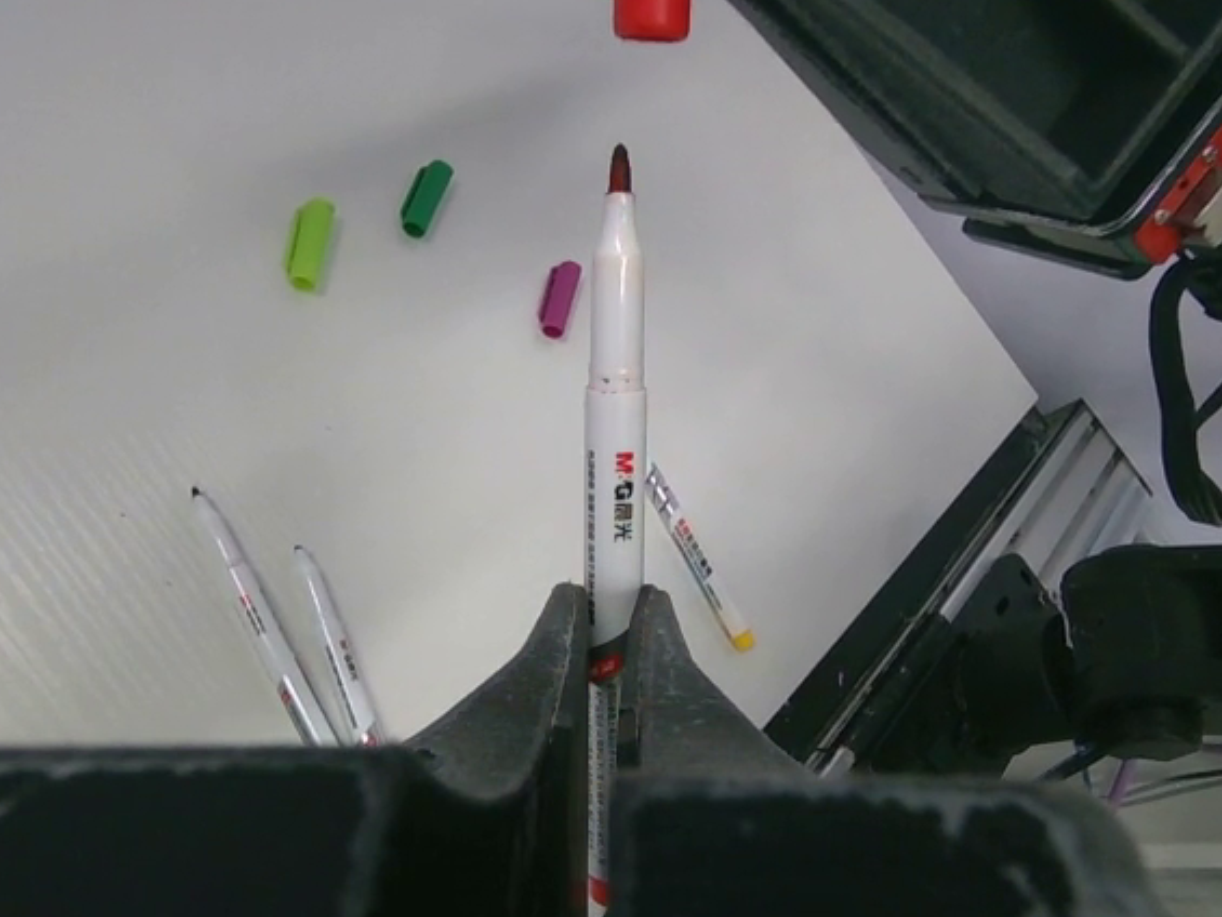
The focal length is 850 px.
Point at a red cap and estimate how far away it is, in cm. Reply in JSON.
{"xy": [669, 16], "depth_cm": 11.6}
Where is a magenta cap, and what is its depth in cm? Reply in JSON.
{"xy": [559, 297], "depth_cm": 40.7}
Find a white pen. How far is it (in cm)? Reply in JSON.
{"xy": [275, 654], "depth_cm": 28.9}
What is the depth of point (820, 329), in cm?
51.4
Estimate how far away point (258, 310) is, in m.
0.334
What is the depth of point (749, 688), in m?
0.396
